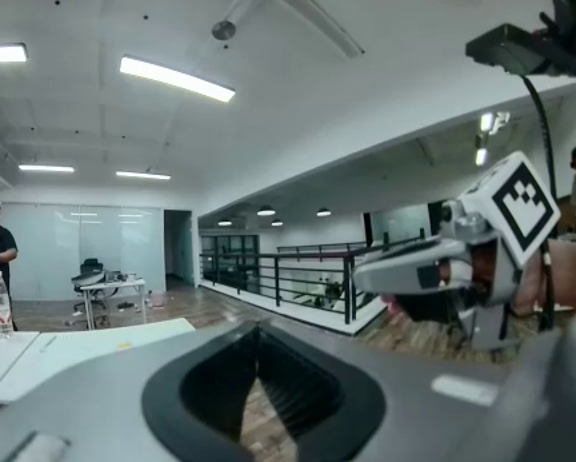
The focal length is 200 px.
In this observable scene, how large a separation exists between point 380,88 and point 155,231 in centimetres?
559.0

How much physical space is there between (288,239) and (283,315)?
432.2cm

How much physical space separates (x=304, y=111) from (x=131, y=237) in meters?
4.87

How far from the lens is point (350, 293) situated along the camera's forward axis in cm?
244.8

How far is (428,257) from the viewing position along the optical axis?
153 mm

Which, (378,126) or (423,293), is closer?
(423,293)

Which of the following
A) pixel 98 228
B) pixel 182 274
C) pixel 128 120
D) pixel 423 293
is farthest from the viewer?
pixel 182 274

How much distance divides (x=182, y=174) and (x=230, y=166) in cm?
207.8

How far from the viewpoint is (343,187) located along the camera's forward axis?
713.8 centimetres

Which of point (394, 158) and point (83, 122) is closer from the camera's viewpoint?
point (83, 122)

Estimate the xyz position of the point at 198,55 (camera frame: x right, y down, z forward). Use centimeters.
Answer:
(-106.3, -228.1, 189.7)

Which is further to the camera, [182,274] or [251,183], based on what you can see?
[182,274]

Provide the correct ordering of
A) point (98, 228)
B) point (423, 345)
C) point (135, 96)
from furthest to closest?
point (98, 228), point (135, 96), point (423, 345)

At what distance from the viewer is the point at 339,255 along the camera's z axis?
2.58m

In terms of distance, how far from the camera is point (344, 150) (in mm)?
2280

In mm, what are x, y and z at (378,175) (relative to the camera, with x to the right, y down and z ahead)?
(3102, -1857, 6613)

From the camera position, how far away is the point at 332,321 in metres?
2.54

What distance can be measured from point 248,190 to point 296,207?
154.37 inches

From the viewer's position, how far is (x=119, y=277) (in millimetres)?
2018

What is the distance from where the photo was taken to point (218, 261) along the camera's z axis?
16.381ft

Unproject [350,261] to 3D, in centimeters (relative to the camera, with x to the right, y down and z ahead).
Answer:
(79.0, 37.8, 253.7)

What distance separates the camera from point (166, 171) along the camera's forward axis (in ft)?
15.62

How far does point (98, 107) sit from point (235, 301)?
15.029ft
